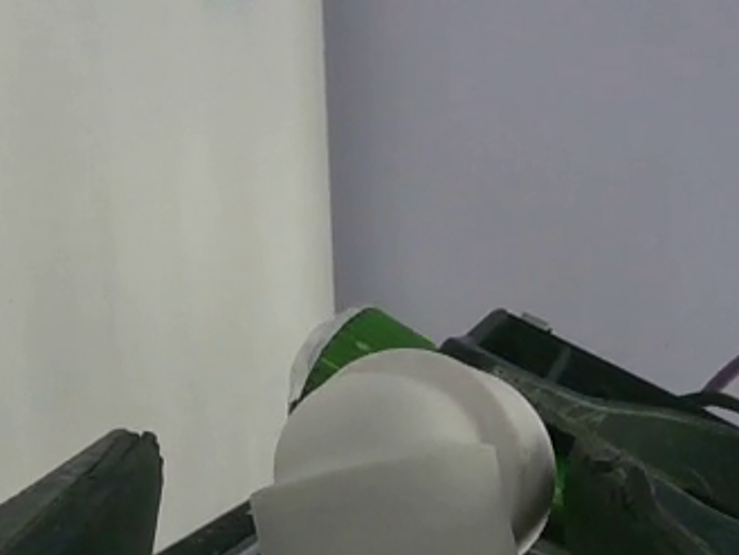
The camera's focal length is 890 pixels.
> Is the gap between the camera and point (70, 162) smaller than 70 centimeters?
yes
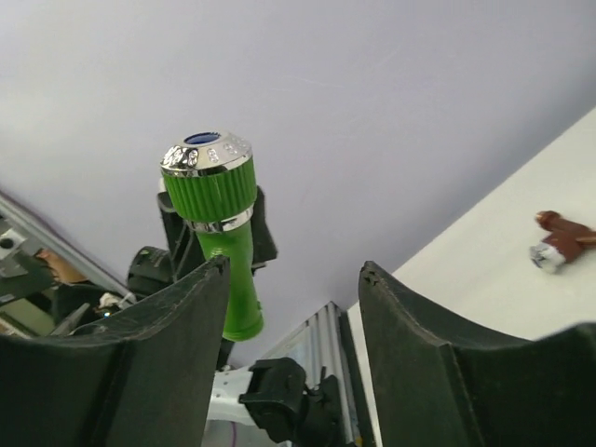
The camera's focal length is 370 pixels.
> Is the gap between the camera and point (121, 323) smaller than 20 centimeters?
yes
